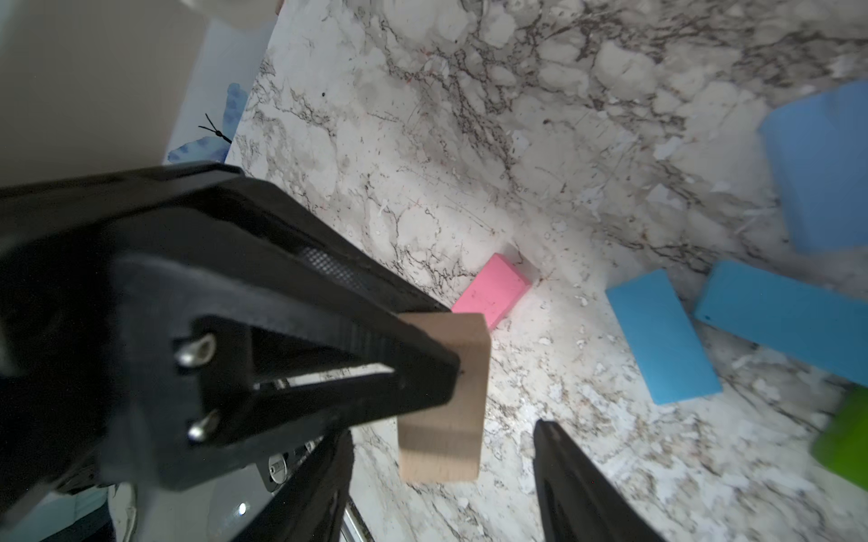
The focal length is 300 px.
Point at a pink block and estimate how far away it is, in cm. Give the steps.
Pixel: (498, 287)
Edges: (473, 280), (509, 310)
Apparent size = √((509 - 473)² + (310 - 280)²) = 47 px
Real size ≈ 2.9 cm
Distance = focal length · real size / apparent size = 300 · 2.9 / 47 = 18.5 cm
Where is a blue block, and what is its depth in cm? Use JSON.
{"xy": [676, 369], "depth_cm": 14.7}
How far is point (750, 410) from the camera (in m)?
0.144
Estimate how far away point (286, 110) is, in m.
0.346
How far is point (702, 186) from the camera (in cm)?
15.6
